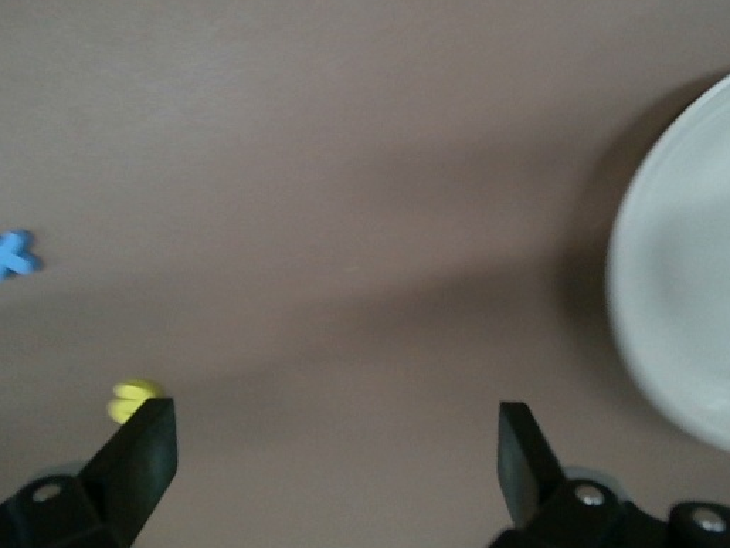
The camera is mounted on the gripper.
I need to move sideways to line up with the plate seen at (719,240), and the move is 17.8 cm to the right.
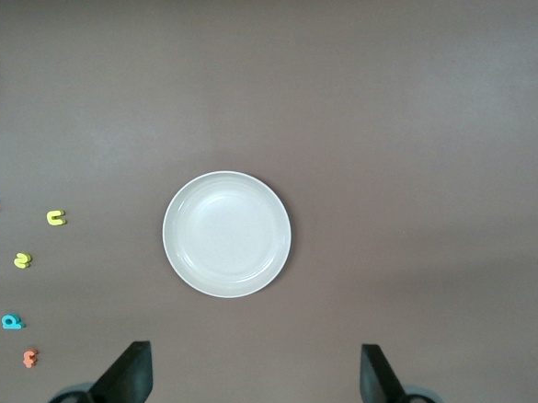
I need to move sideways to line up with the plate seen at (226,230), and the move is 7.5 cm to the left.
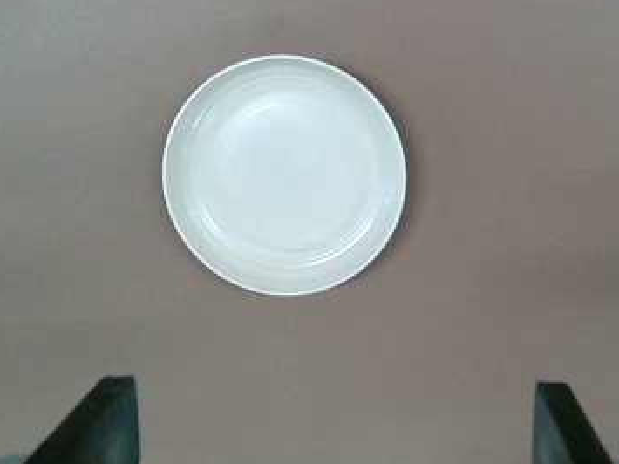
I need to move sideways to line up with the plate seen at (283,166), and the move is 7.2 cm to the left.
